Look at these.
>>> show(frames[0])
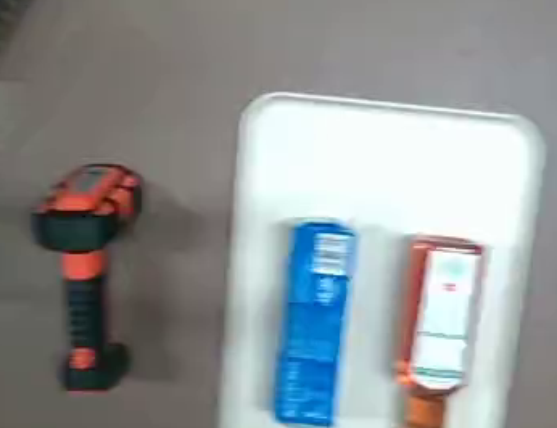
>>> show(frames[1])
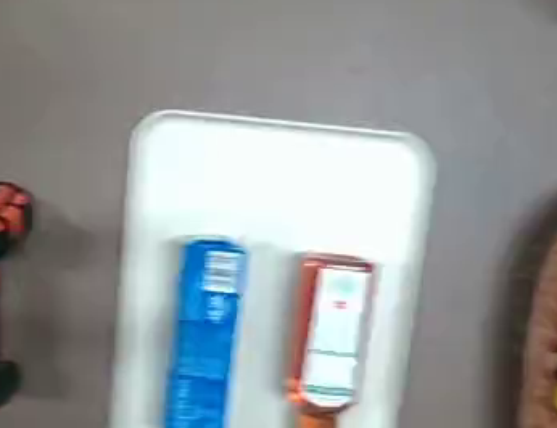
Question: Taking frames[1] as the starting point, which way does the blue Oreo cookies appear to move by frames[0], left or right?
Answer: right

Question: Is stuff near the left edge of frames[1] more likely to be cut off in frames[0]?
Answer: no

